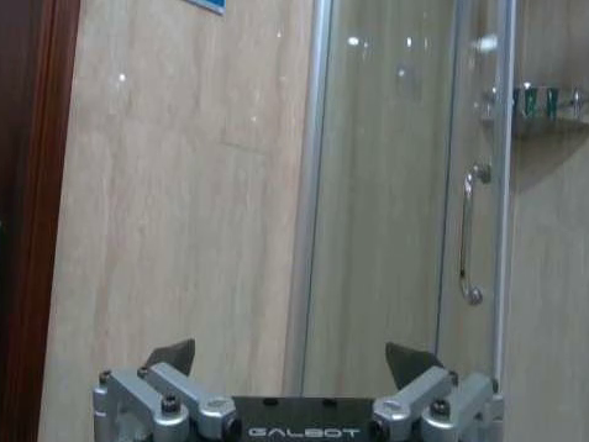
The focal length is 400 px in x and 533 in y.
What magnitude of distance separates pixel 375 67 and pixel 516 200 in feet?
2.39

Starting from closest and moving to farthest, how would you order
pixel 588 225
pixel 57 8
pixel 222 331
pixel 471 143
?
pixel 471 143
pixel 57 8
pixel 222 331
pixel 588 225

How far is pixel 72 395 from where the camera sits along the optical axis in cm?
71.2

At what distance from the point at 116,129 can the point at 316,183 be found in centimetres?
43.6

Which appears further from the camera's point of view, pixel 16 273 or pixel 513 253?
pixel 513 253

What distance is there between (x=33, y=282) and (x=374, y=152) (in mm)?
687

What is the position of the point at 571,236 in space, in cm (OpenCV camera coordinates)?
(80.9, 3.4, 121.0)

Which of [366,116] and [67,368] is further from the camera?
[366,116]

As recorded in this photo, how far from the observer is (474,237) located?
59.7 cm

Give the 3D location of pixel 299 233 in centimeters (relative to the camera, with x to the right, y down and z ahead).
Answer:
(1.2, 2.2, 91.5)

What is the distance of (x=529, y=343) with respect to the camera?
1258mm

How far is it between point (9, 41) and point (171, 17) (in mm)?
313

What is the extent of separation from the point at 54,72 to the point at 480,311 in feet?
2.50

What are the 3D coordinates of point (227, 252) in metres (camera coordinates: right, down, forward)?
(-0.143, 0.051, 0.860)

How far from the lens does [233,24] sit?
0.88 metres

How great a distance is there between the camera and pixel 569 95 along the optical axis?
4.119 feet

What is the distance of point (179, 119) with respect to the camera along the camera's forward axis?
815mm

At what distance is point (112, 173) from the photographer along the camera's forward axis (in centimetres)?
75.1

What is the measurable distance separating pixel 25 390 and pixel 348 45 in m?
0.88

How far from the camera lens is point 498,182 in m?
0.61

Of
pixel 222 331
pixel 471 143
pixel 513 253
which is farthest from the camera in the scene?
pixel 513 253

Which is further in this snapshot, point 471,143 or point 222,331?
point 222,331

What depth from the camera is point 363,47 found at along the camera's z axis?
999 mm
